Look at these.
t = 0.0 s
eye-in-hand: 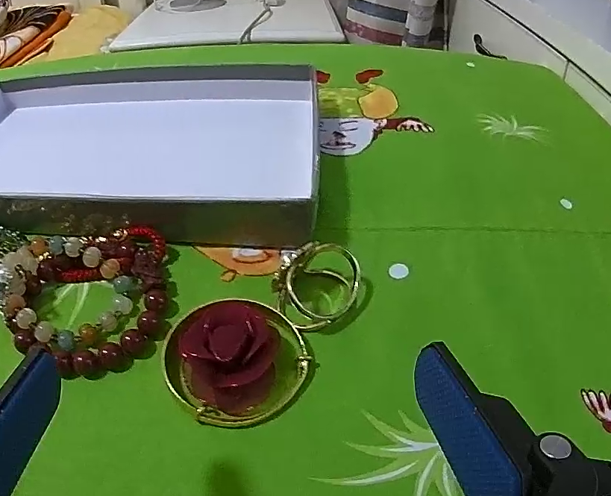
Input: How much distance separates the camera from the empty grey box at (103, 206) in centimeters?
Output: 22.1 centimeters
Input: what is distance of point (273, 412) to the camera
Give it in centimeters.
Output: 17.6 centimeters
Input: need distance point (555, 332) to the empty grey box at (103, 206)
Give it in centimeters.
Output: 24.1 centimeters
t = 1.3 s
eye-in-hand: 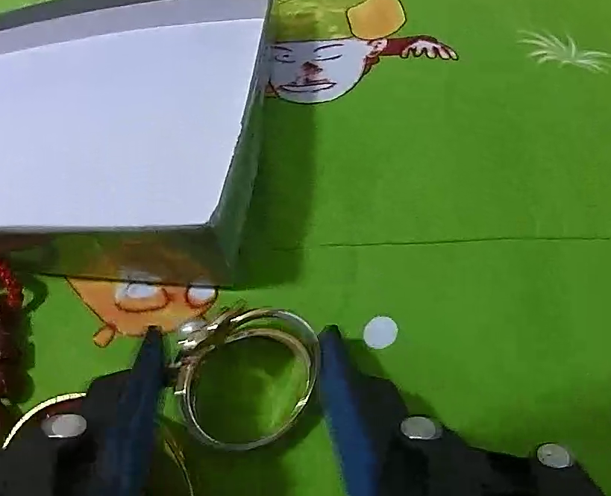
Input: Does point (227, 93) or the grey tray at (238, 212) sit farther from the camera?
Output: Point (227, 93)
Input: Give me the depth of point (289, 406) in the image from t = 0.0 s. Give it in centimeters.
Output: 17.8 centimeters
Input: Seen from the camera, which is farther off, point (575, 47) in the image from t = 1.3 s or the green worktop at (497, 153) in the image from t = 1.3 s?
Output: Point (575, 47) in the image from t = 1.3 s
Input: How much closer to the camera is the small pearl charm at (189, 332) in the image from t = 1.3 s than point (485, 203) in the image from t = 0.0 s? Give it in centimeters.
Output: 15.2 centimeters
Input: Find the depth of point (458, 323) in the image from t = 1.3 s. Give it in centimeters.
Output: 13.4 centimeters
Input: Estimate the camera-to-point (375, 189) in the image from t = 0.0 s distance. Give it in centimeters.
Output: 28.1 centimeters
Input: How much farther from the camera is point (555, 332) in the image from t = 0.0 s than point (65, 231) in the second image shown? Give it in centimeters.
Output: 8.6 centimeters
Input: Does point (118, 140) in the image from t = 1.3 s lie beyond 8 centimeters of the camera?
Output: Yes
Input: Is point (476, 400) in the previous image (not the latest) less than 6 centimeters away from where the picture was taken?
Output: No
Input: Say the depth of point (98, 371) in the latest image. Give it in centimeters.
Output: 12.8 centimeters
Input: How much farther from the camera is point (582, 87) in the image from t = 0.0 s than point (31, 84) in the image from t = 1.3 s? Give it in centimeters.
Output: 20.5 centimeters
